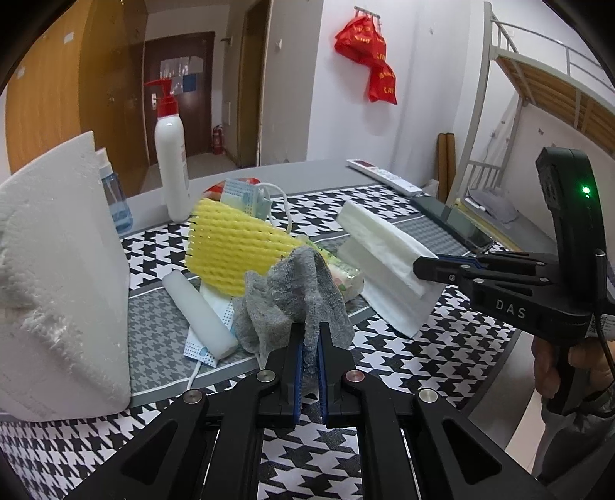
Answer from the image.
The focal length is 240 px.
Prompt: Please compare the spot at pixel (413, 368) and the spot at pixel (176, 213) and say which is nearer to the camera.
Response: spot at pixel (413, 368)

Prompt: From this vantage point, how far off is the spot at pixel (144, 362)? Give it in centimetres. Just the number.
Response: 13.9

Prompt: Give me the depth of the spot at pixel (499, 156). Give it in centimetres. Just the number.
Response: 149.9

Prompt: What is the distance between the spot at pixel (144, 362) and the spot at pixel (336, 199), measured point to point? Give it in centimetres. Just the number.
Response: 34.5

